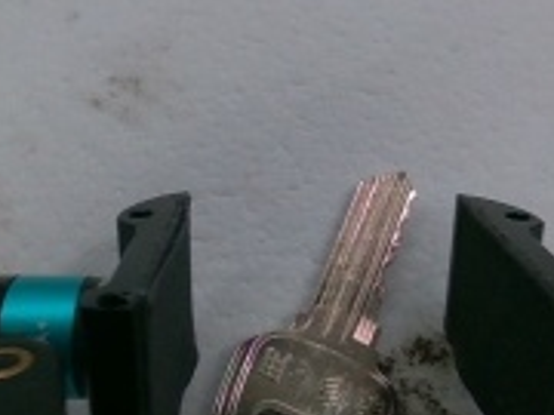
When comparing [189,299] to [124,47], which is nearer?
[189,299]

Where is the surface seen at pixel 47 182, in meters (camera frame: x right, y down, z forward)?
(-0.041, -0.004, 0.118)

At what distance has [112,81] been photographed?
126mm

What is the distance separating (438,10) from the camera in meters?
0.13

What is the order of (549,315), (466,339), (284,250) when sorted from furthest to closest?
(284,250), (466,339), (549,315)

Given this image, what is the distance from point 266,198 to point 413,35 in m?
0.04

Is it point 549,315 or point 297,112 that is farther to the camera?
point 297,112

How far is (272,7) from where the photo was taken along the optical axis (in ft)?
0.43

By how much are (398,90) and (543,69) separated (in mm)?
29

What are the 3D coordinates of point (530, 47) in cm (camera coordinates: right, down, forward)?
(4.9, -3.1, 13.1)

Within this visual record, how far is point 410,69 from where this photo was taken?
0.421 ft

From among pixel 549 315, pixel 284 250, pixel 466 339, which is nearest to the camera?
pixel 549 315

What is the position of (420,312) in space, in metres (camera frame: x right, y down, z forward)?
(0.024, 0.018, 0.112)

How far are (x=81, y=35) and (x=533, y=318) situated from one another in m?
0.10

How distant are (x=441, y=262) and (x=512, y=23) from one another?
0.05 metres

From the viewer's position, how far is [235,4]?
0.13 metres

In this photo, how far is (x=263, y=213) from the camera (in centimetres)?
11.7

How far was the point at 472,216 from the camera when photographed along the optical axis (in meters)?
0.09

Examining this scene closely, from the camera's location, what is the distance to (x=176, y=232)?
8.7 cm

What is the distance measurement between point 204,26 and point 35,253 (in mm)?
54

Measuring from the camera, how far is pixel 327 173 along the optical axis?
0.12m

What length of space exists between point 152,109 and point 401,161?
0.05 metres
